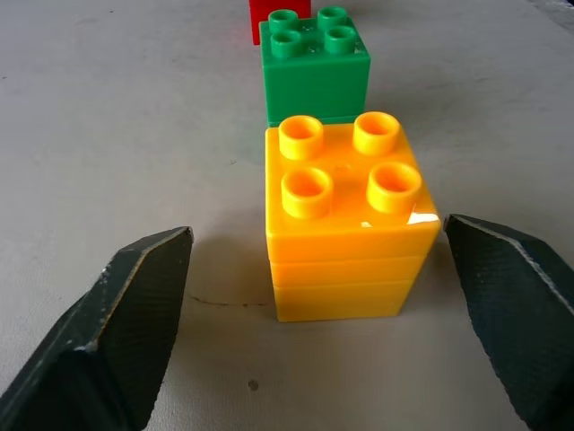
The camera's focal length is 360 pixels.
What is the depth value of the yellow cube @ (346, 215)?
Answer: 6.8 centimetres
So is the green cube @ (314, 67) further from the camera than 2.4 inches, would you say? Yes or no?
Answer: yes
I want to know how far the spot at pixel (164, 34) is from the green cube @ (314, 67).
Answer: 12.8 centimetres
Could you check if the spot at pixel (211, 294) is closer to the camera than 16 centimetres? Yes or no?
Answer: yes
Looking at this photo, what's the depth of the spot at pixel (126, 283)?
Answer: 6.4 centimetres
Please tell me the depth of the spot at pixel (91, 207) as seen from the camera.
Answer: 11.4 centimetres
